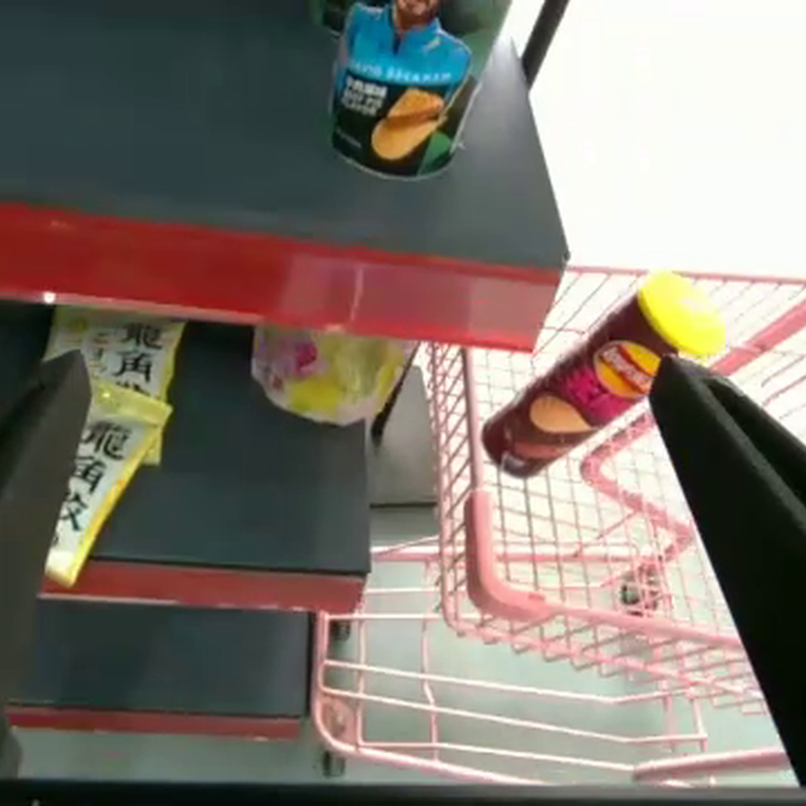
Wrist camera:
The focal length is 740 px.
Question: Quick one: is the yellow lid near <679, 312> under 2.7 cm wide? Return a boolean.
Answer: false

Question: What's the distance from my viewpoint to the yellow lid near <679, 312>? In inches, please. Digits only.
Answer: 19.1

